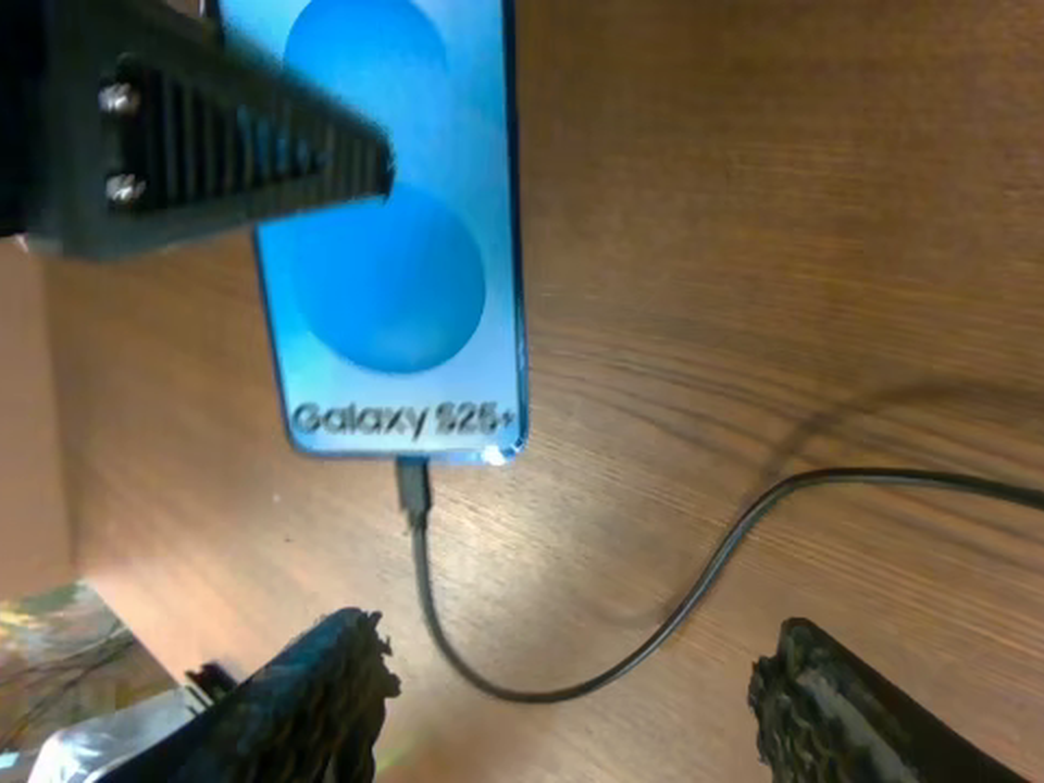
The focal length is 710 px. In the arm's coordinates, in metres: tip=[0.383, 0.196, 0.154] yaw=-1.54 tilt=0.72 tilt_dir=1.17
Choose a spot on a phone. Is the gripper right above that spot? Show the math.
Phone: pixel (390, 272)
Going straight down, the gripper lands at: (906, 440)
Gap right in the picture ≈ -0.116 m
Gap up in the picture ≈ 0.051 m
Picture right, in the arm's axes = (cos(yaw), sin(yaw)) = (cos(-1.54), sin(-1.54)) = (0.031, -1.000)
Picture up, in the arm's axes = (-sin(yaw), cos(yaw)) = (1.000, 0.031)
Move = gap right × picture right + gap up × picture up = -0.116 × (0.031, -1.000) + 0.051 × (1.000, 0.031) = (0.047, 0.118) m
Target = tip + move = (0.383, 0.196) + (0.047, 0.118) = (0.430, 0.314) m
Distance to move = √(0.047² + 0.118²) = 0.127 m
Lined up (within 0.02 m)? 0.127 ≥ 0.02, so no
